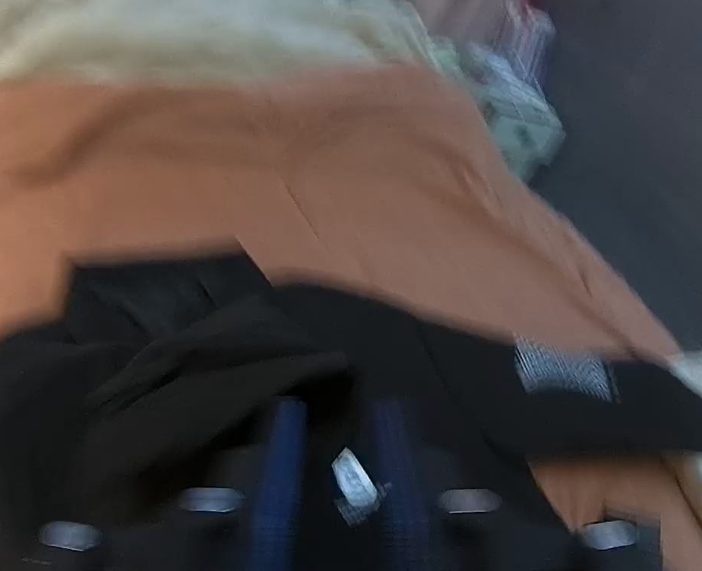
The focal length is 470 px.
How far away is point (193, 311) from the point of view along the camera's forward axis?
1.240ft

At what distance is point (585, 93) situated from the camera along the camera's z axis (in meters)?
1.361

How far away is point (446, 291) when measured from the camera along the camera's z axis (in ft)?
1.722

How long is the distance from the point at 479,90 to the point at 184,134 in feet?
3.257

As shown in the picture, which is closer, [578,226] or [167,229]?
[167,229]

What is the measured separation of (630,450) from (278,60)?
0.731 m

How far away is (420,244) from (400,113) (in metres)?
0.240

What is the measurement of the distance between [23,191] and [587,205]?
1.577m

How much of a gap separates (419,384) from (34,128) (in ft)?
1.657

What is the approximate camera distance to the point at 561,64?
1.403m

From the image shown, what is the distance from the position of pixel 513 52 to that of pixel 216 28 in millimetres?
1130

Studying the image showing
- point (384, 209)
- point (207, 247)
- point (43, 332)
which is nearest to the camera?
point (43, 332)

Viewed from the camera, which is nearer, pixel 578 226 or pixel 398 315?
pixel 398 315

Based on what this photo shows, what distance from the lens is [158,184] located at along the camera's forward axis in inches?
19.32

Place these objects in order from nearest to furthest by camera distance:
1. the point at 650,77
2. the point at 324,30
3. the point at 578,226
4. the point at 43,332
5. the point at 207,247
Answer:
the point at 43,332, the point at 207,247, the point at 324,30, the point at 650,77, the point at 578,226

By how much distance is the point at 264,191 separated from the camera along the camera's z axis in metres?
0.545

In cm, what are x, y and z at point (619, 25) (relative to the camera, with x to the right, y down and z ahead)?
(90.9, -86.7, 119.0)

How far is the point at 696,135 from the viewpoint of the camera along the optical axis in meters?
1.086

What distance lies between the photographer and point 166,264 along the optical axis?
0.402 m

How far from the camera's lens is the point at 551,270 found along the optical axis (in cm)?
62.7

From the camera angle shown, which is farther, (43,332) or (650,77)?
(650,77)

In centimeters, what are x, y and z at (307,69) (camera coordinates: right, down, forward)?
(-6.8, -34.8, 69.2)

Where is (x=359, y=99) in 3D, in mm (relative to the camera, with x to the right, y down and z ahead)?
(15, -278, 657)
